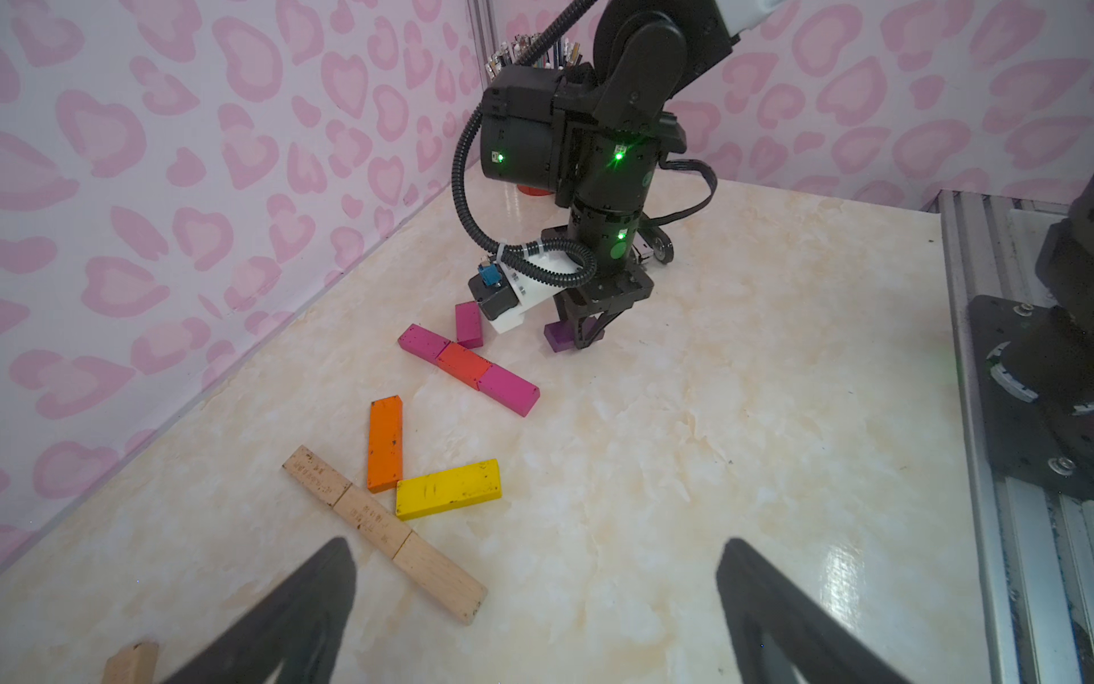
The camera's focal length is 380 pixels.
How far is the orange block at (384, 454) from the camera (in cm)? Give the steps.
Physical size ≈ 8.8 cm
Opposite edges: (384, 398), (384, 491)
Apparent size = 491 - 398 = 93 px
Distance from the camera = focal length * physical size / apparent size = 380 * 8.8 / 93 = 36.0 cm
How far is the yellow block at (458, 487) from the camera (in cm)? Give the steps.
Physical size ≈ 9.1 cm
Opposite edges: (396, 502), (500, 478)
Apparent size = sqrt((500 - 396)^2 + (502 - 478)^2) = 107 px
Distance from the camera = focal length * physical size / apparent size = 380 * 9.1 / 107 = 32.3 cm
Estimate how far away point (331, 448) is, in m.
0.388
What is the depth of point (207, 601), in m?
0.312
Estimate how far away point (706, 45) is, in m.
0.194
